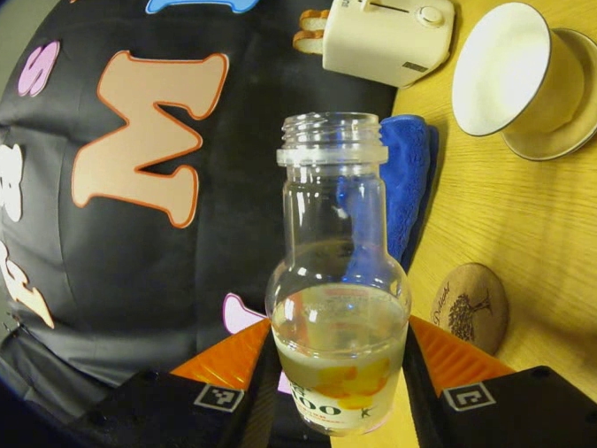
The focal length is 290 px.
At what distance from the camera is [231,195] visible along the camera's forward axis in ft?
1.621

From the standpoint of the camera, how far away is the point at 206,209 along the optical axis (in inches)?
19.57

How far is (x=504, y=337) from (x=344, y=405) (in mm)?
107

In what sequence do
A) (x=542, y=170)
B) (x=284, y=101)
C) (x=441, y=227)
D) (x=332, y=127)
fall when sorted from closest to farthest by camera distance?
1. (x=332, y=127)
2. (x=542, y=170)
3. (x=441, y=227)
4. (x=284, y=101)

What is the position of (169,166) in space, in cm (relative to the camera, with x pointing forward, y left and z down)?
(47.0, 23.9, -11.3)

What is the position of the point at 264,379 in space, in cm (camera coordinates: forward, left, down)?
(9.1, 1.5, 6.6)

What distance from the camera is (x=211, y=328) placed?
1.807 feet

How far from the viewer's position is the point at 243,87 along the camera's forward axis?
0.448 metres

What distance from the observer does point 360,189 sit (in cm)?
8.7

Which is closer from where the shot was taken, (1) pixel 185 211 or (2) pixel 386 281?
(2) pixel 386 281

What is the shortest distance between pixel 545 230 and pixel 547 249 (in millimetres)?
12

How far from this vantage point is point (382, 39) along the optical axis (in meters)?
0.252

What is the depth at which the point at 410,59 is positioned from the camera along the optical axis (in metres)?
0.271

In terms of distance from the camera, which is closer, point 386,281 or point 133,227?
point 386,281

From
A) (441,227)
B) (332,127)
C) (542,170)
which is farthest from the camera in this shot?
(441,227)

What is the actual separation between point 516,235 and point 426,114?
235mm

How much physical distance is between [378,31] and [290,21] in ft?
0.944

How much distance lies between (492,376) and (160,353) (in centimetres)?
70.3

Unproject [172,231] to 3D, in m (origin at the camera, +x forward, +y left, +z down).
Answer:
(0.502, 0.241, 0.020)

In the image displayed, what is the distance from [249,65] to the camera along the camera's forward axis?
1.441ft

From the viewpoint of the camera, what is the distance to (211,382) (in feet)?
0.269

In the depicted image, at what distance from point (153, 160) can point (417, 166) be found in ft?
1.477

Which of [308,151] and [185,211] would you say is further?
[185,211]
